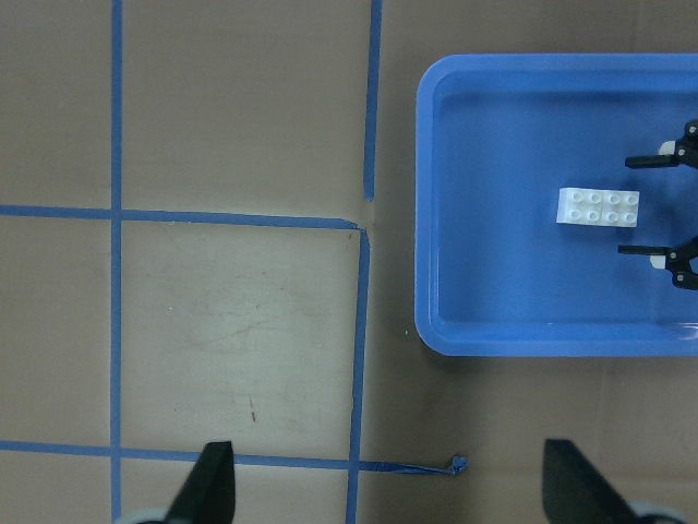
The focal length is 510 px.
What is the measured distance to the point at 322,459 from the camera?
50.7 cm

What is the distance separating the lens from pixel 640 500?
19.82 inches

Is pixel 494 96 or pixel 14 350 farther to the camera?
pixel 14 350

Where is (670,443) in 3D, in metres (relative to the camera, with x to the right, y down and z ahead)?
(0.314, 0.177, 0.497)

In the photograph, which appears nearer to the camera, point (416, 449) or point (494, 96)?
point (494, 96)

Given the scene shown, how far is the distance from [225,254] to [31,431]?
27.2 cm

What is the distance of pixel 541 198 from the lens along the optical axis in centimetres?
47.5

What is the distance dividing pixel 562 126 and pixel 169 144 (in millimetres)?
367

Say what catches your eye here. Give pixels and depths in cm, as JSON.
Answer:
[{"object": "tray", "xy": [492, 318], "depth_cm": 48.7}]

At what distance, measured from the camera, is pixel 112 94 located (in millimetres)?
474

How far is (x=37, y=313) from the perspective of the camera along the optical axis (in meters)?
0.498

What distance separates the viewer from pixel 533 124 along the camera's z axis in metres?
0.468

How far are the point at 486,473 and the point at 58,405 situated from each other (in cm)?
43.5

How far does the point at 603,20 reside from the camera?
45.8 centimetres

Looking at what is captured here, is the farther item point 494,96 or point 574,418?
point 574,418

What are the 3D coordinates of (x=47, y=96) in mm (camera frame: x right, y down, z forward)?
(-287, -158, 476)

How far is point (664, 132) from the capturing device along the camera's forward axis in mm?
466

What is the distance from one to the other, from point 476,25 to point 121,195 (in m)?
0.367
